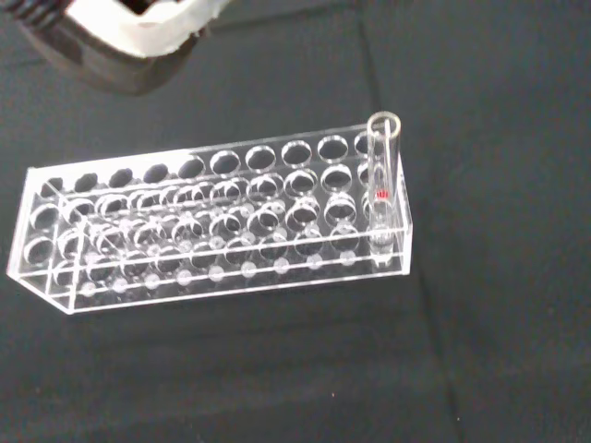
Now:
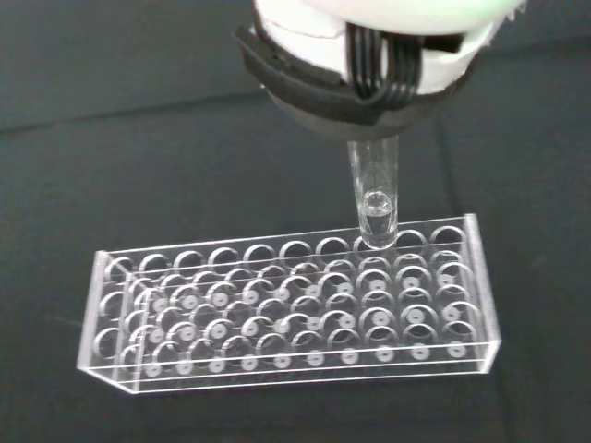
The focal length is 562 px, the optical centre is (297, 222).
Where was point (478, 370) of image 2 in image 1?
[400, 269]
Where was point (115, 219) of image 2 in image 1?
[50, 155]
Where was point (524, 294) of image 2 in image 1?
[445, 202]
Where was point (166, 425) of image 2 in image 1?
[105, 342]
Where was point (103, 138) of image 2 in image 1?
[37, 81]
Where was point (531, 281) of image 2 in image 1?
[451, 189]
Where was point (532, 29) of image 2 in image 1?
out of view
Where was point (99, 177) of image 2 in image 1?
[32, 117]
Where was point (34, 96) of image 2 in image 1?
out of view
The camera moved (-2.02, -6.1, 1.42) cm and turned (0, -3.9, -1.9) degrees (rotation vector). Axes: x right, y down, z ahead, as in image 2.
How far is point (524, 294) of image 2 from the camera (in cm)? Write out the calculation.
In image 1: (445, 202)
Lens distortion: small
Without the rotation = (445, 202) rotated by (0, 3.9, 1.9) degrees = (487, 207)
Disparity in y = 207 - 294 = -87 px
Pixels from centre = 207 - 222 = -15 px
Depth = (focal length × move down - pixels from centre × move ahead) / disparity = (562 × (-6.1) - (-15) × 1.42) / (-87) = (-3428.2 - (-21.3)) / (-87) = -3406.9 / (-87) = 39.2 cm
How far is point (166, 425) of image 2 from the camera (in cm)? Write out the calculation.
In image 1: (105, 342)
Lens distortion: small
Without the rotation = (105, 342) rotated by (0, 3.9, 1.9) degrees = (143, 334)
Disparity in y = 334 - 425 = -91 px
Pixels from centre = 334 - 222 = 112 px
Depth = (focal length × move down - pixels from centre × move ahead) / disparity = (562 × (-6.1) - 112 × 1.42) / (-91) = (-3428.2 - 159.04) / (-91) = -3587.24 / (-91) = 39.4 cm
